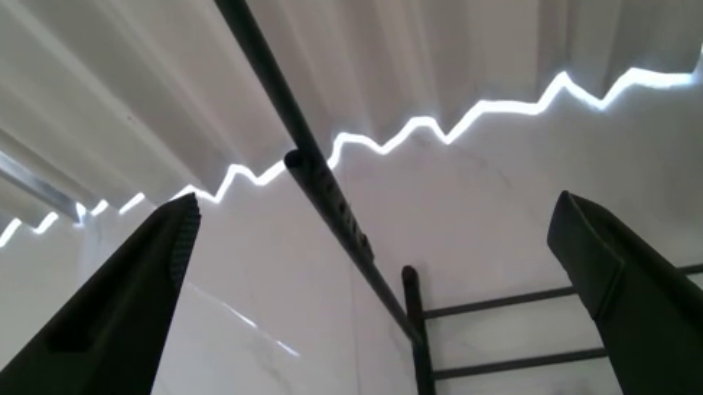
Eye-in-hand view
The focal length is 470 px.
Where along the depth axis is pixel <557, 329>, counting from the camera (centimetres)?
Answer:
Approx. 102.3 cm.
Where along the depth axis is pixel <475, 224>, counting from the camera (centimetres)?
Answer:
Approx. 120.6 cm.
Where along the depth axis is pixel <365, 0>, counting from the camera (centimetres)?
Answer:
Approx. 108.9 cm.
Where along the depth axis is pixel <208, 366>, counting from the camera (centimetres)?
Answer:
Approx. 118.6 cm.
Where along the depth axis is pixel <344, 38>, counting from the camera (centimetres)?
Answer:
Approx. 116.2 cm.
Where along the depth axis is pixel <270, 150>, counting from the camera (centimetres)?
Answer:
Approx. 146.8 cm.
